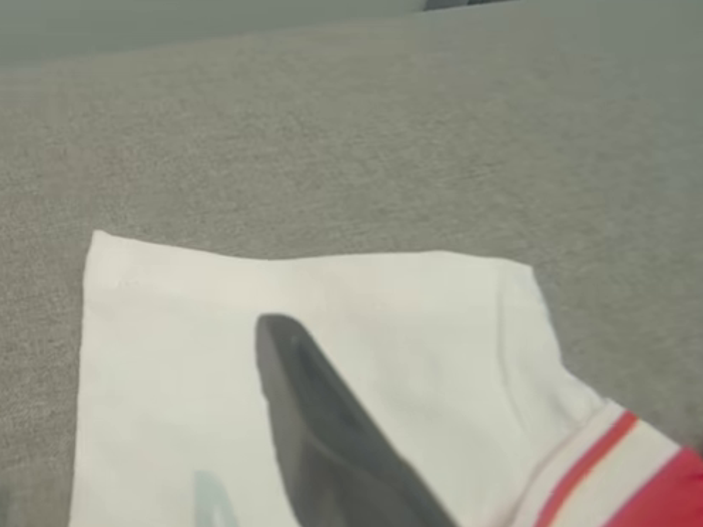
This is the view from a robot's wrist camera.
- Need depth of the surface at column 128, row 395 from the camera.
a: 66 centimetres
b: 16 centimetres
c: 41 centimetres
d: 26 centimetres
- b
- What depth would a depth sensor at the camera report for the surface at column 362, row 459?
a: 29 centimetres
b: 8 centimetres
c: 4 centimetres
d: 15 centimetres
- b
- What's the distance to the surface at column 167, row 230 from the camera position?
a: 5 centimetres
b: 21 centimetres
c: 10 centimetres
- b
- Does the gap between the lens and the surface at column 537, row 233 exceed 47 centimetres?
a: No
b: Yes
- a
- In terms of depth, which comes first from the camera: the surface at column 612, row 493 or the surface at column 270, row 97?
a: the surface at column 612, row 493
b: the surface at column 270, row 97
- a
